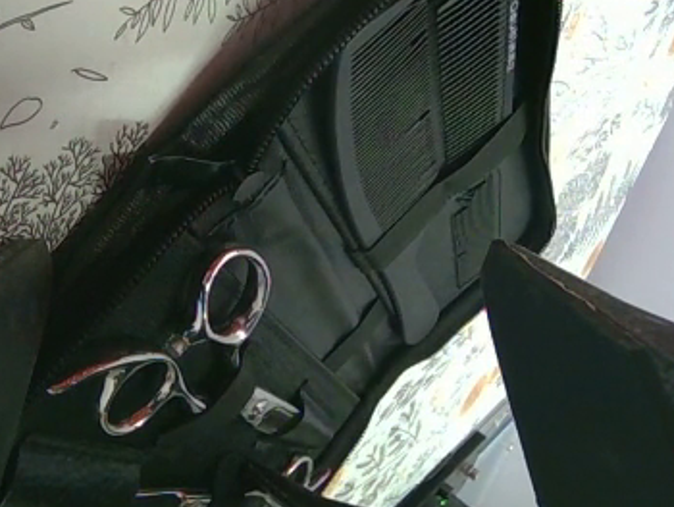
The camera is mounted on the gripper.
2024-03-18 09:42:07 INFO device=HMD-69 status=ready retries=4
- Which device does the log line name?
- HMD-69
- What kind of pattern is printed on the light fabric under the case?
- Line-drawn leaves and branches
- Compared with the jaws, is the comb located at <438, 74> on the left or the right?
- Right.
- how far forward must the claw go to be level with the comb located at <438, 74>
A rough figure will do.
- 3in.
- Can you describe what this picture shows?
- An open black zippered case holding grooming tools lies on a patterned cloth, with dark gripper jaws reaching in from the edges.
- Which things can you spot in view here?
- I can see a black zippered case, scissors with shiny metal handles, black combs, a plant-patterned cloth and dark gripper jaws.
